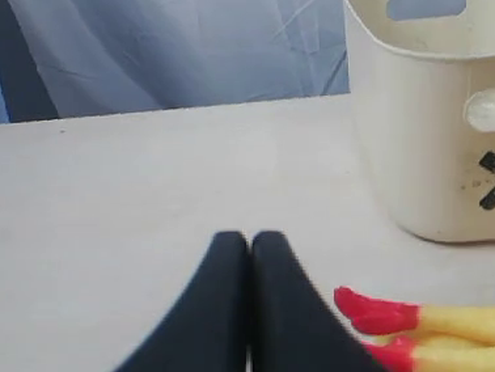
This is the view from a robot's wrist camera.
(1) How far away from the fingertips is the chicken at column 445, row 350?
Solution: Right now, the chicken at column 445, row 350 is 22.2 centimetres from the gripper tips.
